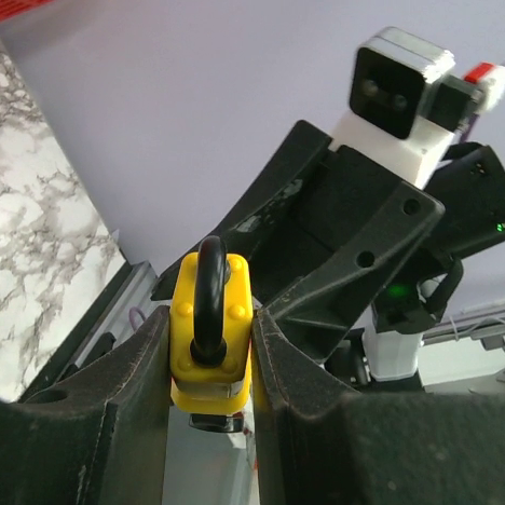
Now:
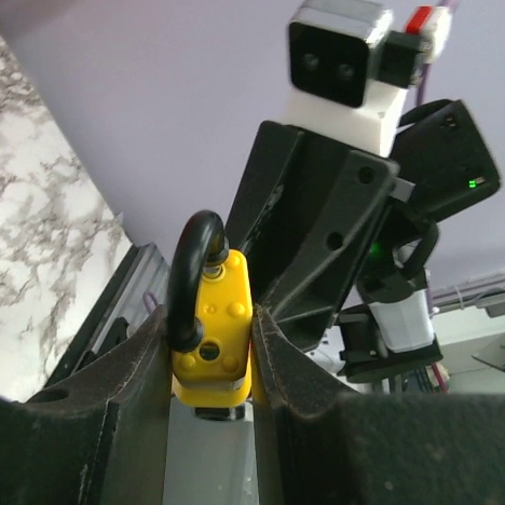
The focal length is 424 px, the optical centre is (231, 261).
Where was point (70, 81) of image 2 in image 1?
[73, 100]
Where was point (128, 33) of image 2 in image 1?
[130, 57]
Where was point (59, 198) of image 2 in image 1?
[53, 211]
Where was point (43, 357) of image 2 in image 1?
[22, 367]
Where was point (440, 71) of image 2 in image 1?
hidden
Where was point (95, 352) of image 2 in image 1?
[78, 365]
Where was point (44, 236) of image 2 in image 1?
[34, 247]
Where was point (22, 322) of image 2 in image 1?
[3, 330]
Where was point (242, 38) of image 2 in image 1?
[238, 63]
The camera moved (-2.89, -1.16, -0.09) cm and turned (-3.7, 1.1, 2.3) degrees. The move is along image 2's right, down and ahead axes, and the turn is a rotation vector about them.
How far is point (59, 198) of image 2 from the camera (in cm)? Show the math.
In image 1: (53, 211)
Lens distortion: small
Corrected for the turn = (53, 211) rotated by (3.7, -1.1, -2.3) degrees = (39, 190)
Shift in x = 39 - 59 = -20 px
Pixels from centre = 39 - 231 = -192 px
Depth = (focal length * move right - pixels from centre * move ahead) / shift = (424 * (-2.89) - (-192) * (-0.09)) / (-20) = (-1225.36 - 17.28) / (-20) = -1242.64 / (-20) = 62.1 cm
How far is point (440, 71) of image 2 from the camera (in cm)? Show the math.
In image 1: hidden, so can't triangulate
Depth by eye ~ 59.2 cm
